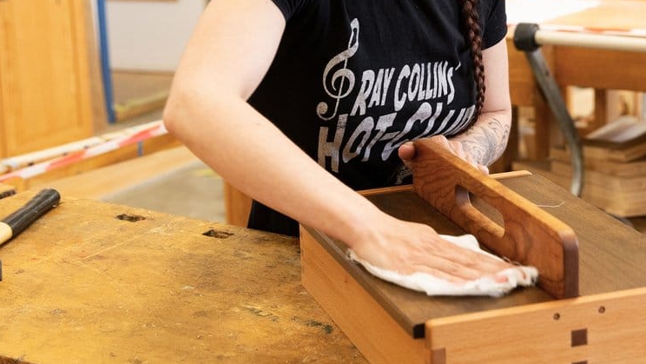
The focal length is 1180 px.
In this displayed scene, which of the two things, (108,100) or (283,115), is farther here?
(108,100)

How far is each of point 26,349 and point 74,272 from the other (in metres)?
0.26

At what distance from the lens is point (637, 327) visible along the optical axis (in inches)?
45.4

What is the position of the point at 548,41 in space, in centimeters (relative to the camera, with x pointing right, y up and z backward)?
(58, 36, -303)

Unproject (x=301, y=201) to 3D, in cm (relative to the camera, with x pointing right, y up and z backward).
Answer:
(-2, -2, -126)

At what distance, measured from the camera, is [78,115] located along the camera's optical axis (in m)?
5.47

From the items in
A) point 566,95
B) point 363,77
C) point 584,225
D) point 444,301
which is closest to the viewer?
point 444,301

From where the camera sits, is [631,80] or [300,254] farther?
[631,80]

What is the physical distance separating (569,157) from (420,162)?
2.21 metres

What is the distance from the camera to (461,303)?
45.3 inches

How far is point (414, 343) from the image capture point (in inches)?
44.4

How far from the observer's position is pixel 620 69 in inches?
127

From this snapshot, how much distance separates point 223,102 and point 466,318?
0.38m

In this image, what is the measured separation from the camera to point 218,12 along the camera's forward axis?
138cm

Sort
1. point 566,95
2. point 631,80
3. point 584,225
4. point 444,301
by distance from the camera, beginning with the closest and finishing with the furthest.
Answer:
1. point 444,301
2. point 584,225
3. point 631,80
4. point 566,95

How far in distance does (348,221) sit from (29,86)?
13.6ft

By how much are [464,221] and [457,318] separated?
0.31 meters

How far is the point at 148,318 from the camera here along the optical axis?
141 centimetres

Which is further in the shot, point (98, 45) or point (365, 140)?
point (98, 45)

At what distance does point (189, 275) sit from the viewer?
1552mm

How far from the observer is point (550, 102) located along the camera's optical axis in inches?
129

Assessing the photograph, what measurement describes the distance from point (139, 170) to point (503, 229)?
11.3ft

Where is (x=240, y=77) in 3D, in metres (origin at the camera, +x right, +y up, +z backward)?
(-0.09, 0.12, -1.35)
